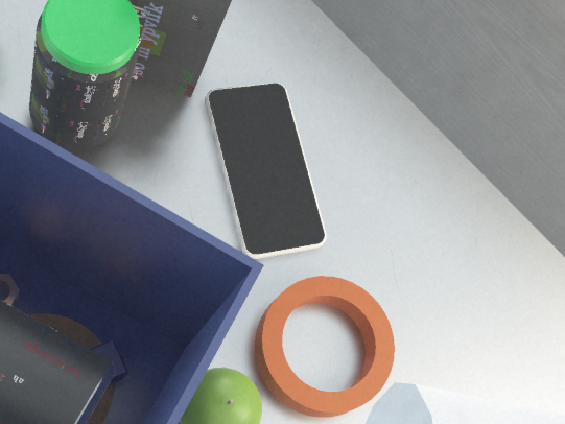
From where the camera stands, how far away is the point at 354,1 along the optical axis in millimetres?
1157

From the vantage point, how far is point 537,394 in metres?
0.851

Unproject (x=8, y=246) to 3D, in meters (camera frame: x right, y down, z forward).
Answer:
(-0.203, 0.026, 0.770)

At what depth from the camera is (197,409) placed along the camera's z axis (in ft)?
2.372

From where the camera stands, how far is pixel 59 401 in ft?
1.924

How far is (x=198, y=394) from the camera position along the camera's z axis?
2.385ft

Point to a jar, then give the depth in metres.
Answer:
(83, 64), 0.685 metres

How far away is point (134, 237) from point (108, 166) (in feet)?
0.654

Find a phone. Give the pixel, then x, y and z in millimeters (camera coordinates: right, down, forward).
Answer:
(264, 169), at (-15, -35, 845)

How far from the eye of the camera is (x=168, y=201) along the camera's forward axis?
0.822m

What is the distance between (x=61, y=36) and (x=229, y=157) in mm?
199

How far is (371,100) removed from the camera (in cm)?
90.4

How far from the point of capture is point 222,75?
0.873m

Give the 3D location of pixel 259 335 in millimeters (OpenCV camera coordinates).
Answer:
(-18, 95, 790)
